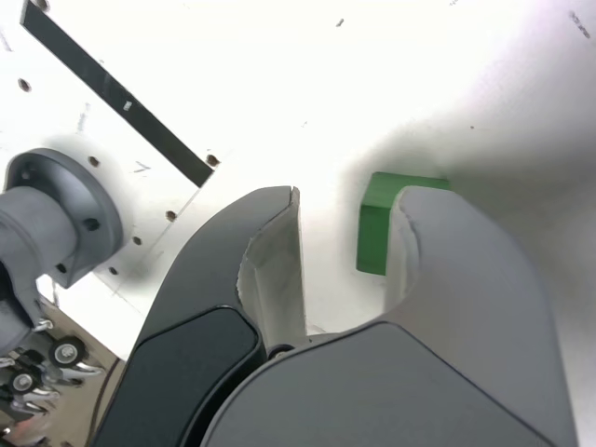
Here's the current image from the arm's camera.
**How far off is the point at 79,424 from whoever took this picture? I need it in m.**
The estimated depth of the point at 79,424 from the camera is 2.693 m.

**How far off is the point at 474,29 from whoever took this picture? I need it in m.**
The estimated depth of the point at 474,29 from the camera is 0.152 m.

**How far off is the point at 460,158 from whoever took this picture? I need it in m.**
The estimated depth of the point at 460,158 from the camera is 0.181 m.

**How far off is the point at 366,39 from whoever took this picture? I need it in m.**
The estimated depth of the point at 366,39 from the camera is 0.168 m.

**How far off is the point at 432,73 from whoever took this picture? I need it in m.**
The estimated depth of the point at 432,73 from the camera is 0.166 m.

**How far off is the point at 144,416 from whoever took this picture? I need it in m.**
The estimated depth of the point at 144,416 from the camera is 0.058 m.

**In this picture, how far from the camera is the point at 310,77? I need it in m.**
The depth of the point at 310,77 is 0.185 m.

